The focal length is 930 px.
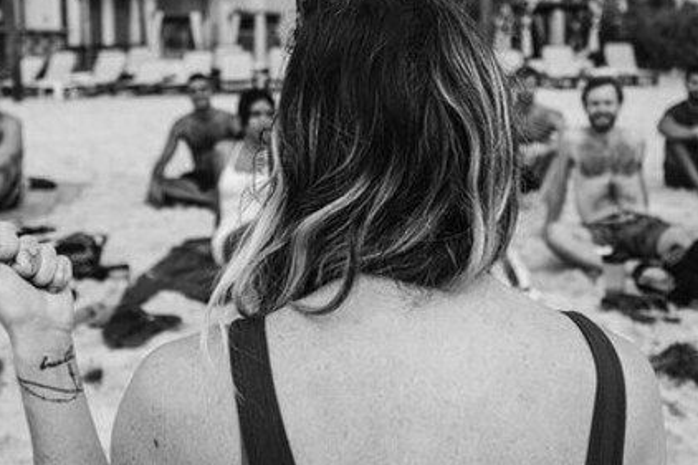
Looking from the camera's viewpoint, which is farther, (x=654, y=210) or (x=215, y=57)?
(x=215, y=57)

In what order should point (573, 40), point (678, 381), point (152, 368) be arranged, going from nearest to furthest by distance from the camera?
point (152, 368) < point (678, 381) < point (573, 40)

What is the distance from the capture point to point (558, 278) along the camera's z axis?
542 centimetres

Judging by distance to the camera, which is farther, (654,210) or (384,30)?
(654,210)

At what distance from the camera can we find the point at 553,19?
87.1 feet

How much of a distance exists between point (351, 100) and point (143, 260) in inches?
197

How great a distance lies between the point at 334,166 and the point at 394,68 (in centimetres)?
13

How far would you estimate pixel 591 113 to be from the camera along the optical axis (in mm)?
5737

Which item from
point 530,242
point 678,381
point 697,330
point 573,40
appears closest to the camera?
point 678,381

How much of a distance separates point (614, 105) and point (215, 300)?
16.3 feet

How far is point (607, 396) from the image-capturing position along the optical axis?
3.50ft

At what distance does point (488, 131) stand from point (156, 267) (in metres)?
4.40

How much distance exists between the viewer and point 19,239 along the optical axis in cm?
124

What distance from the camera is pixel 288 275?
1124 mm

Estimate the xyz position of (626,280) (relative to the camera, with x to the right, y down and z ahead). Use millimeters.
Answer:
(1508, 260, 5036)

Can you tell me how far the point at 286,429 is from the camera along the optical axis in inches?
39.2

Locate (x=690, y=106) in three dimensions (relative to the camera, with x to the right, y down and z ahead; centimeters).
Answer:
(283, -104, 761)

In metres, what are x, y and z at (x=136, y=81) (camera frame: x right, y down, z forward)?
(-4.64, -3.29, 20.36)

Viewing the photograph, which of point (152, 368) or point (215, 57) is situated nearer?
point (152, 368)

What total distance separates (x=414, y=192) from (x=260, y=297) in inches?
9.3

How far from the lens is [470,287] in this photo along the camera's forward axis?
1.12 metres

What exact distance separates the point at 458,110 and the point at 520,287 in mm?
3392

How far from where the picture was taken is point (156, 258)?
19.5ft
